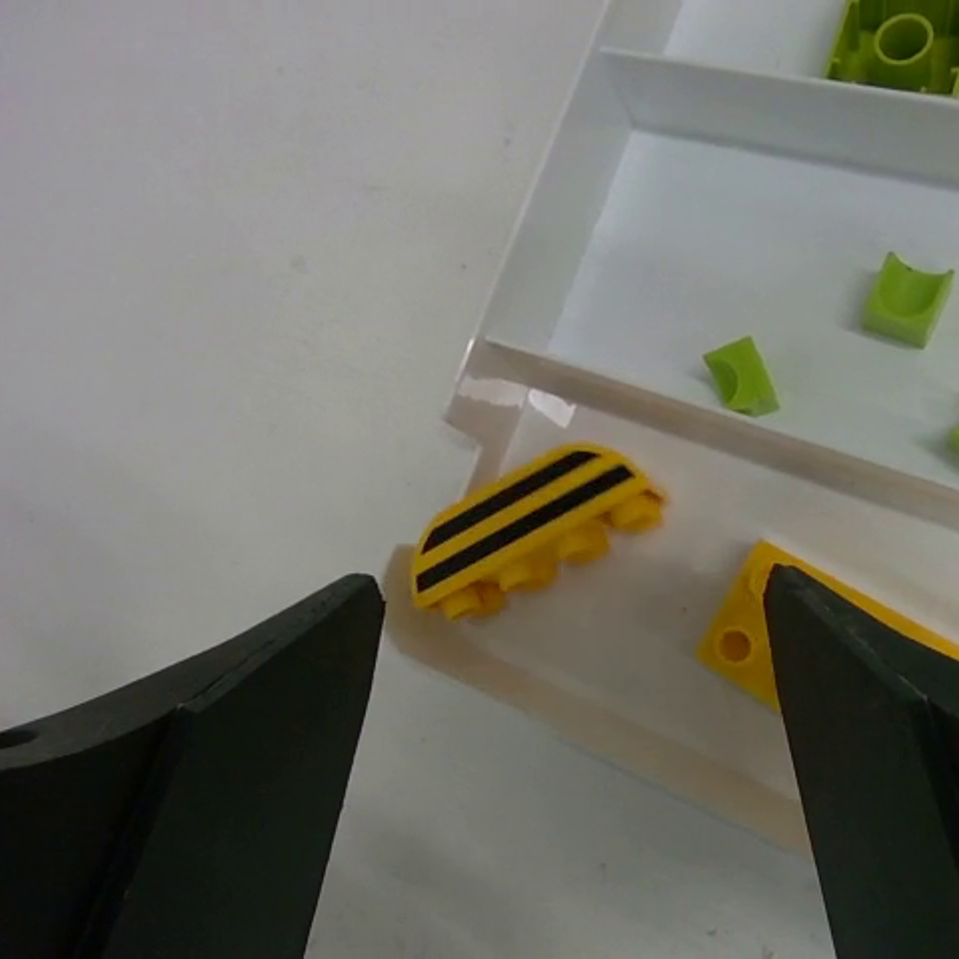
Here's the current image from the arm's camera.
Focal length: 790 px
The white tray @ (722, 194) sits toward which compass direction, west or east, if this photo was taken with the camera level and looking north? East
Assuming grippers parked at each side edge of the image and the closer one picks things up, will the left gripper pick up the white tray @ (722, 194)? No
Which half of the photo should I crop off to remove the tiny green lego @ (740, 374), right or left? Right
